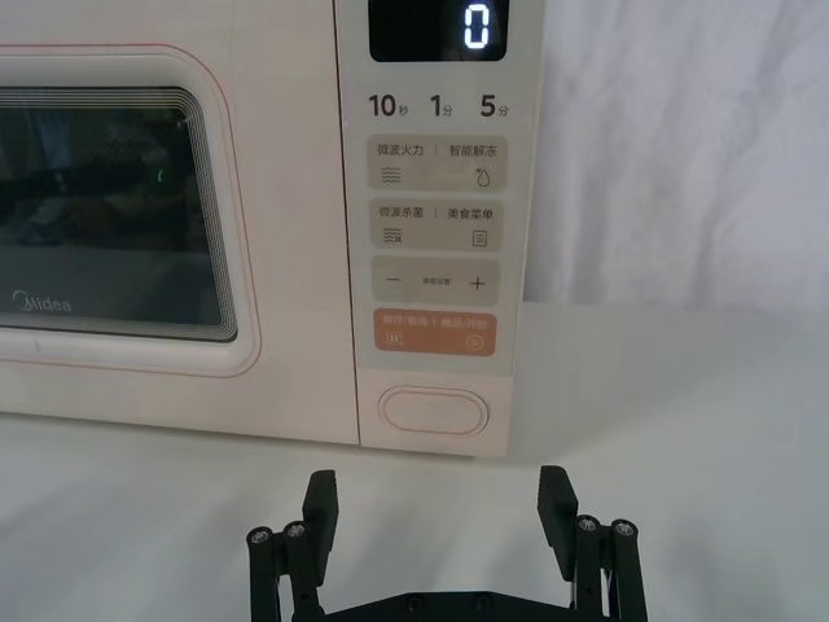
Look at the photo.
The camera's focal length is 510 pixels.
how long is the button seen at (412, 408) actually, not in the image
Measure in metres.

0.056

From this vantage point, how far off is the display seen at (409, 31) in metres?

0.191

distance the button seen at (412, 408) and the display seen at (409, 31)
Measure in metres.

0.172

